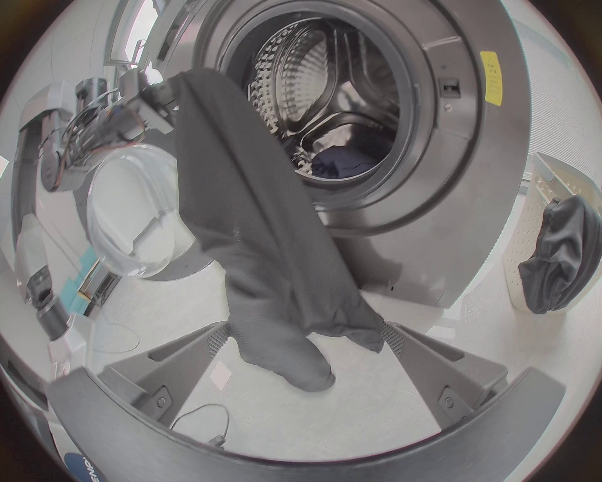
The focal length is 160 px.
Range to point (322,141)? 48.3 centimeters
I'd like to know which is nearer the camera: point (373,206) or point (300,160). point (373,206)
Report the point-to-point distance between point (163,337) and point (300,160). 89.8 centimeters
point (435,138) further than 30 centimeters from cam nope
